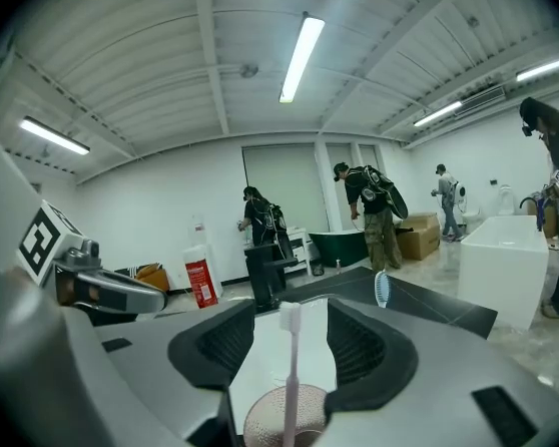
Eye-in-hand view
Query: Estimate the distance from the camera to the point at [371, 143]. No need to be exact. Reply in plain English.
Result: Roughly 11 feet from the viewpoint.
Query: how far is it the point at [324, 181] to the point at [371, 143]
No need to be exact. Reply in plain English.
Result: It's about 6 feet.
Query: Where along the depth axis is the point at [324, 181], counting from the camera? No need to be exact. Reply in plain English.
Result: It's roughly 10 feet from the lens.
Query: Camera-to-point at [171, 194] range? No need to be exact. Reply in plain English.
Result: Somewhere near 8 feet.
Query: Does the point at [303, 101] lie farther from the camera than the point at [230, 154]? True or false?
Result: False.
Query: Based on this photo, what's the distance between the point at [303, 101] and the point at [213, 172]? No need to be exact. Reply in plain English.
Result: Roughly 7 feet.
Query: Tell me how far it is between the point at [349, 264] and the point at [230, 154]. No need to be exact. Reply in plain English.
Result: About 10 feet.
